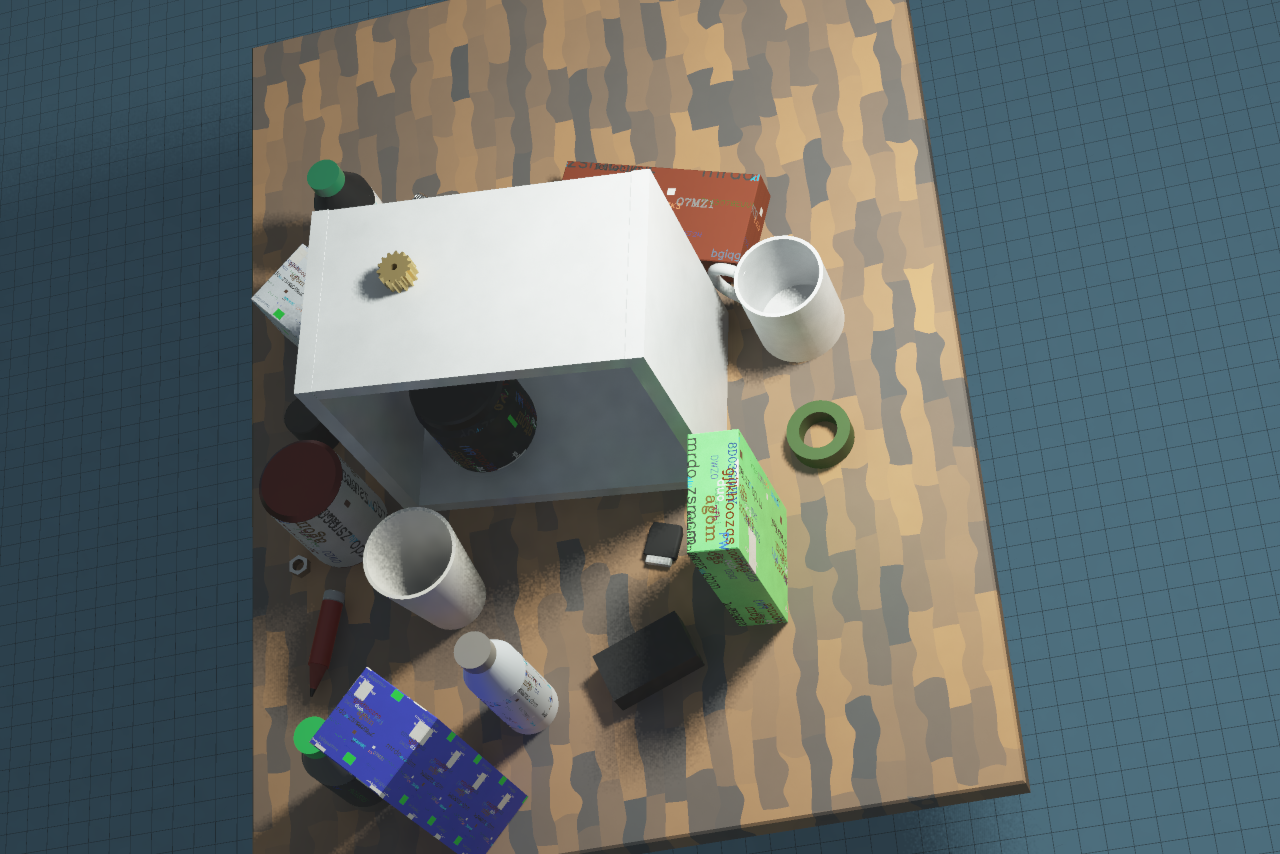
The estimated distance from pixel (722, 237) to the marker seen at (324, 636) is 1.6 ft.
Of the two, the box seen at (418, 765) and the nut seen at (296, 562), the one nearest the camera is the box.
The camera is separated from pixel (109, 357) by 10.7 ft.
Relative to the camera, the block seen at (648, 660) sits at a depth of 6.2 ft.
